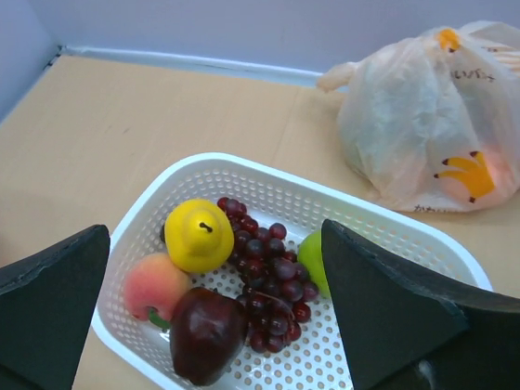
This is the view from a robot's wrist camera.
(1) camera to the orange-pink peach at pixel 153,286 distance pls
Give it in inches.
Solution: 14.4 in
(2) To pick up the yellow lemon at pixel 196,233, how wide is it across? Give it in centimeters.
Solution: 7.0 cm
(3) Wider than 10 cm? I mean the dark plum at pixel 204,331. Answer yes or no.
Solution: No
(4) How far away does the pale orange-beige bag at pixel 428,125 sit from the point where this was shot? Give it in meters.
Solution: 0.374 m
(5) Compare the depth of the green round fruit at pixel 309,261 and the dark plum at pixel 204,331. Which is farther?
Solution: The green round fruit
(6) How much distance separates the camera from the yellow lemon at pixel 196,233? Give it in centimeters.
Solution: 33.7 cm
